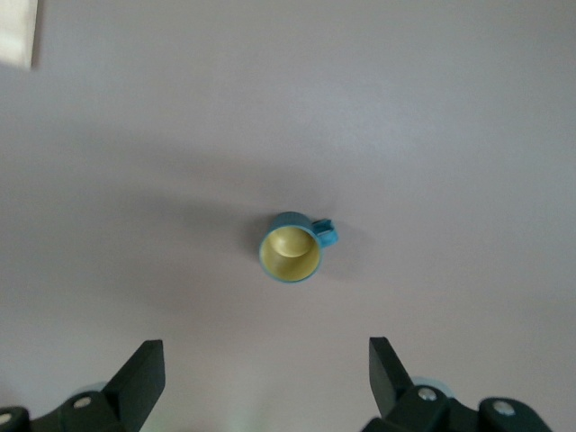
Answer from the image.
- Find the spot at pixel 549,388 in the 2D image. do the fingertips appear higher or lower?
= Higher
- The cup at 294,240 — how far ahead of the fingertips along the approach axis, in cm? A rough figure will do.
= 38
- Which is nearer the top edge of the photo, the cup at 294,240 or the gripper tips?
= The cup at 294,240
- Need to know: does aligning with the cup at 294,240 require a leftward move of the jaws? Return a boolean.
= False
